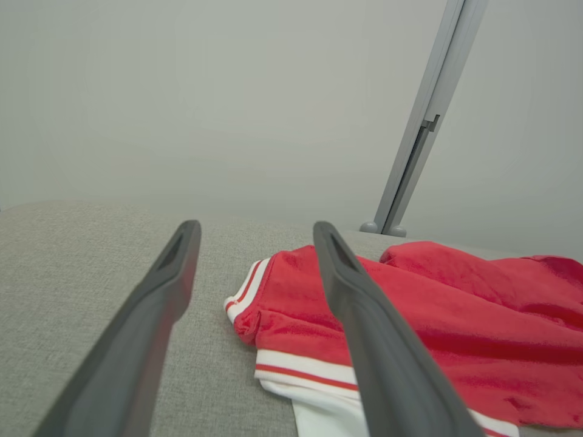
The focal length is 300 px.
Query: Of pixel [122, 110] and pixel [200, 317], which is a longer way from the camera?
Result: Pixel [122, 110].
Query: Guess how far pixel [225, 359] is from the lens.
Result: Approximately 20.5 cm.
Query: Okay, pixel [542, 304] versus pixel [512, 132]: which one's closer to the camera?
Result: Pixel [542, 304].
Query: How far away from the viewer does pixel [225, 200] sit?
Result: Approximately 70.7 cm.
